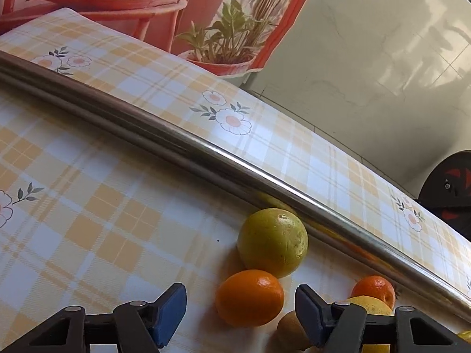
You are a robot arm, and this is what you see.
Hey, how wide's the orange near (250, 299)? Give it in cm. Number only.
4.1

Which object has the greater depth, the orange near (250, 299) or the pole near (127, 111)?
pole

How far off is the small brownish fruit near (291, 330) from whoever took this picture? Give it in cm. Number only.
17.4

